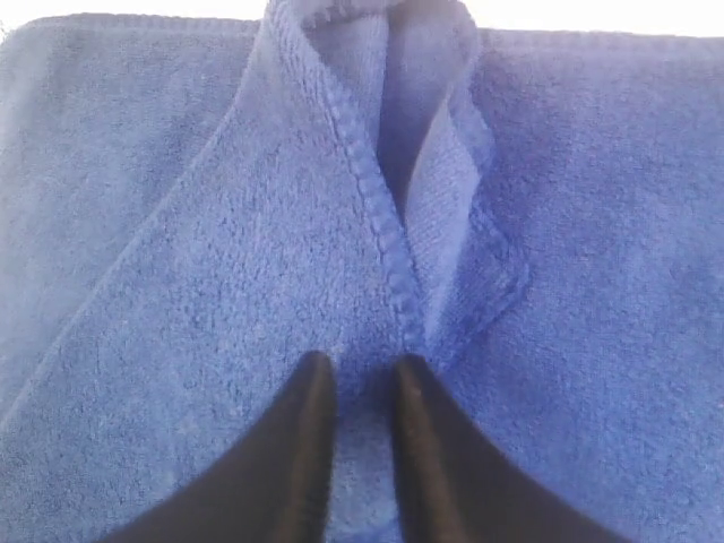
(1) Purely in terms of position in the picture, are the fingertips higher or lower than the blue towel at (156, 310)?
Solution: lower
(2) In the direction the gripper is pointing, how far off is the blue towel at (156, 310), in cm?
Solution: 5.3
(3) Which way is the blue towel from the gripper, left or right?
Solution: left
